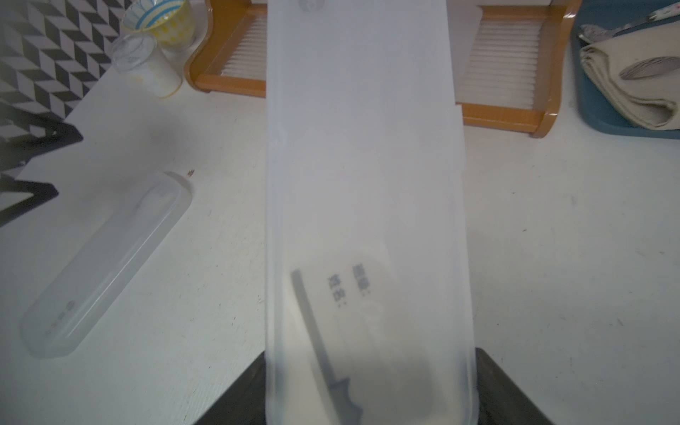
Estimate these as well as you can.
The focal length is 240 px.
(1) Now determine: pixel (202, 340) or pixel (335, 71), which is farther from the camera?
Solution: Pixel (202, 340)
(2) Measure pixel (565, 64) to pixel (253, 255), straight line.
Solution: ~422mm
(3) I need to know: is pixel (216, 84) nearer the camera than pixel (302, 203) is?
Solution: No
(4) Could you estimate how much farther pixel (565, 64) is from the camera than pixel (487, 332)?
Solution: ~83mm
